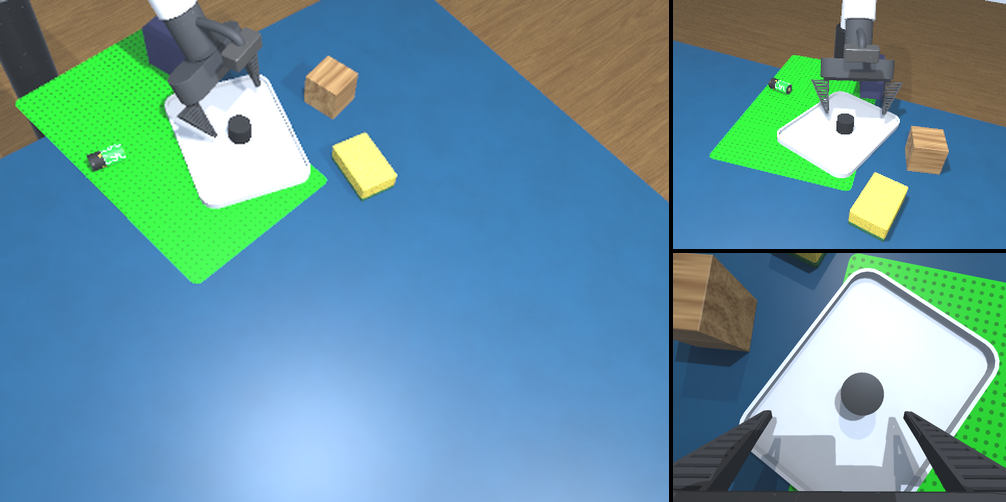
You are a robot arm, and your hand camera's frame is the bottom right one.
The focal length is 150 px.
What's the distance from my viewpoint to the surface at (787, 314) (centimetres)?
Approximately 16.9cm.

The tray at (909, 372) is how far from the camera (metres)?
Its depth is about 0.155m.

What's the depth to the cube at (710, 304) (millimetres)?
It's roughly 116mm from the lens.

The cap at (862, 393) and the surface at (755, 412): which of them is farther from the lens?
The surface at (755, 412), by depth.

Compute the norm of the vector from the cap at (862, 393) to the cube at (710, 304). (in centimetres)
It's about 13.5cm.

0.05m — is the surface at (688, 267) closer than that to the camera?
no

